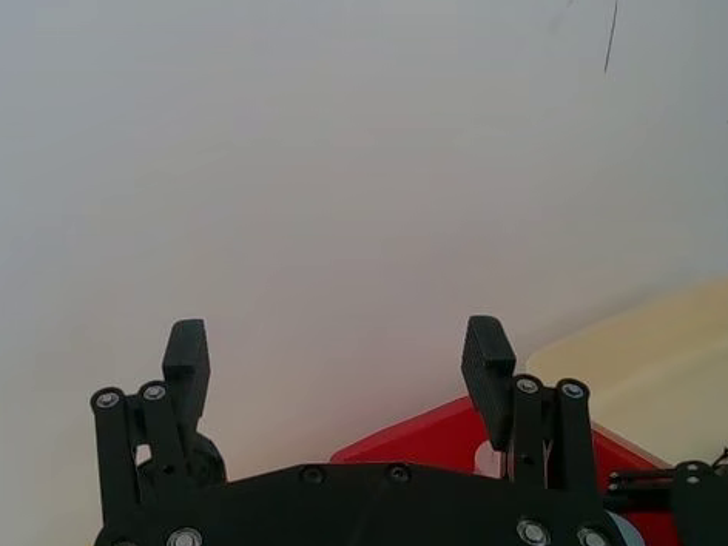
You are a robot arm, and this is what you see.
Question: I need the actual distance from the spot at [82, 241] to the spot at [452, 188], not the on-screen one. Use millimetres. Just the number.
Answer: 290

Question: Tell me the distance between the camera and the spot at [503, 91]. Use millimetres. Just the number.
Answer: 503

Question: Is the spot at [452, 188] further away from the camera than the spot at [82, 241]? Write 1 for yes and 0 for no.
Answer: 1

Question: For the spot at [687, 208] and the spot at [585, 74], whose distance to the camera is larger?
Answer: spot at [687, 208]

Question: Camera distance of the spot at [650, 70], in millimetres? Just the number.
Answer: 581

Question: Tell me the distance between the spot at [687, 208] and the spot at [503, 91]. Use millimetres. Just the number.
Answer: 309

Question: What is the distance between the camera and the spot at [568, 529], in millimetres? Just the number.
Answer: 109

